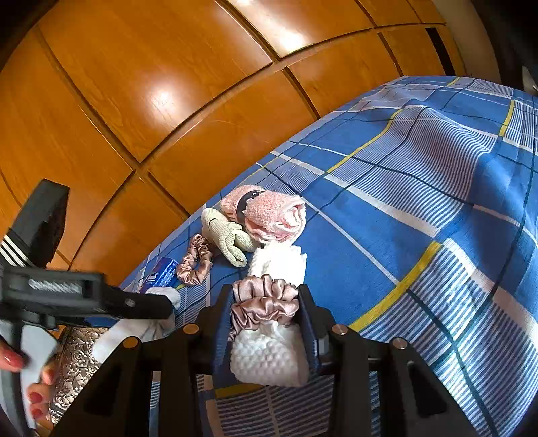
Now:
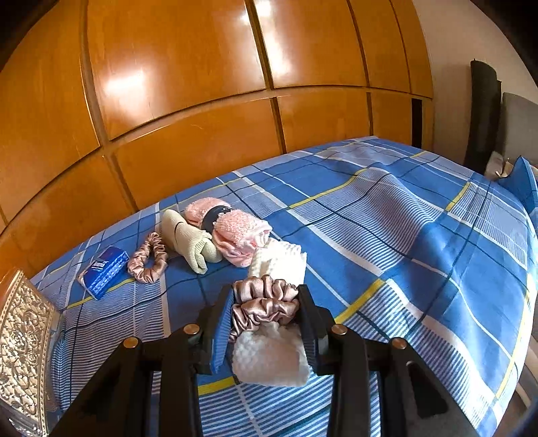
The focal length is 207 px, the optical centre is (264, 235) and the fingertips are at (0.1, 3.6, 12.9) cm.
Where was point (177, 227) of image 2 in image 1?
[210, 225]
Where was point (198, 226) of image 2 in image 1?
[234, 218]
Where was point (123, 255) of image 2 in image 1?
[172, 263]
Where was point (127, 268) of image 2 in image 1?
[176, 274]
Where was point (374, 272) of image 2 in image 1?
[428, 232]
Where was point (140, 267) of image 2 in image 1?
[187, 271]
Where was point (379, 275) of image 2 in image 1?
[435, 235]
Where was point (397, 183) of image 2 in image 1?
[438, 115]
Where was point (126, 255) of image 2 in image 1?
[175, 263]
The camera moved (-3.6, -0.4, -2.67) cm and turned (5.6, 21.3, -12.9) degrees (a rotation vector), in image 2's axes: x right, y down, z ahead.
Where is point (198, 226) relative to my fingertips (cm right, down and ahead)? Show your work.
In image 1: (234, 218)
Lens distortion: small
Corrected for the turn = (234, 218) rotated by (-5.6, -21.3, 12.9) degrees = (151, 221)
Disparity in x = 151 − 198 = -47 px
Pixels from centre = 151 − 264 = -113 px
Depth = (focal length × move right − pixels from centre × move ahead) / disparity = (207 × (-3.6) − (-113) × (-2.67)) / (-47) = (-745.2 − 301.71) / (-47) = -1046.91 / (-47) = 22.3 cm
Right of the camera ≈ -7.3 cm
Down from the camera ≈ -1.0 cm
From the fingertips = (right, down, depth) − fingertips = (-7.3, -1.0, 22.3) − (0.1, 3.6, 12.9) = (-7.4, -4.6, 9.4) cm
Between the fingers? no
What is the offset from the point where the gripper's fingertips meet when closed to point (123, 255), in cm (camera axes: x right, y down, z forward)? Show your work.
In image 1: (172, 263)
Lens distortion: too large to triangulate
Depth ≈ 21.9 cm
Right of the camera ≈ -17.9 cm
Down from the camera ≈ 2.5 cm
From the fingertips = (right, down, depth) − fingertips = (-17.9, 2.5, 21.9) − (0.1, 3.6, 12.9) = (-18.0, -1.1, 9.0) cm
Between the fingers? no
